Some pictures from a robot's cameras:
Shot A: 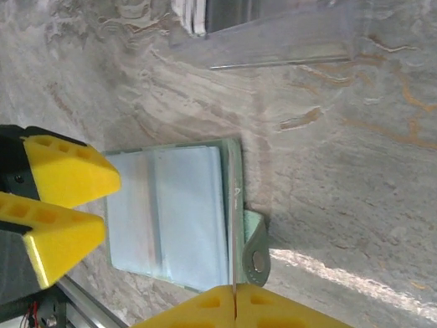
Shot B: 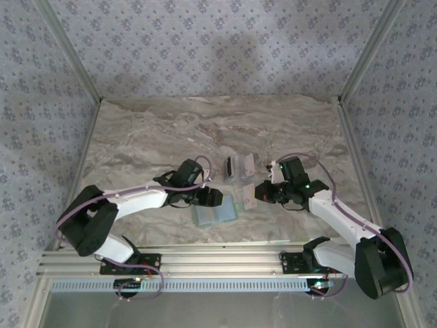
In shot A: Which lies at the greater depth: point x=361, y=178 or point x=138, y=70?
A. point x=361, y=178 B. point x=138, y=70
B.
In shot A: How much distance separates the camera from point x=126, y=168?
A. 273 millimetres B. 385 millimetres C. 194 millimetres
A.
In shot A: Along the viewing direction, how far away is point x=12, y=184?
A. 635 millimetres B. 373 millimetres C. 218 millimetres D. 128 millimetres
C.
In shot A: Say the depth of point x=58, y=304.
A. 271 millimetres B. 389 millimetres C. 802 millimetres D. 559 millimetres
B.
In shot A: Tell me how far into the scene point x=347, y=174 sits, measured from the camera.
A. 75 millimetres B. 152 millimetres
B.
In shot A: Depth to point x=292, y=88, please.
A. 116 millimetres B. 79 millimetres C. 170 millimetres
C.
